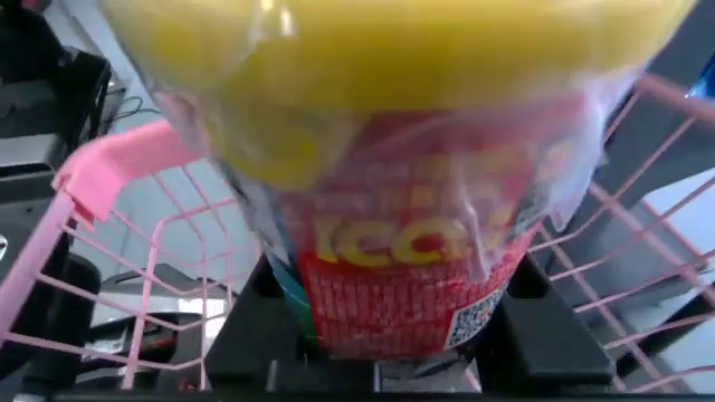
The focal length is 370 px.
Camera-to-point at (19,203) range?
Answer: Roughly 0.38 m.
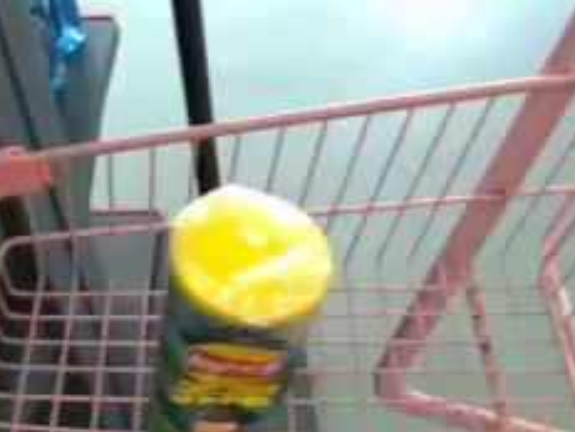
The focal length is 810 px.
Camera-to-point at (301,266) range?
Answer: Roughly 0.30 m.
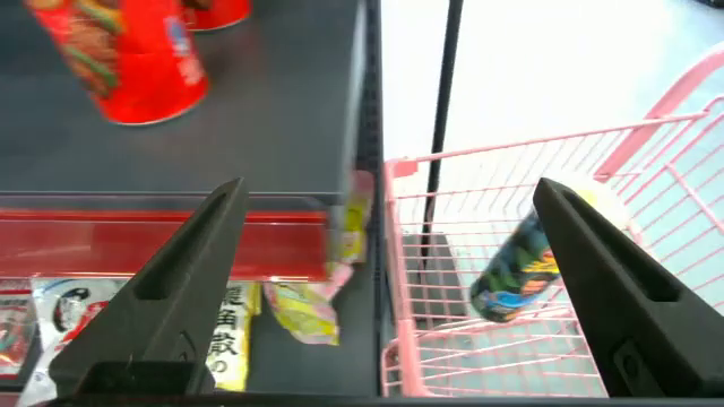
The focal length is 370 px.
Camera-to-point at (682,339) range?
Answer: Roughly 0.07 m.
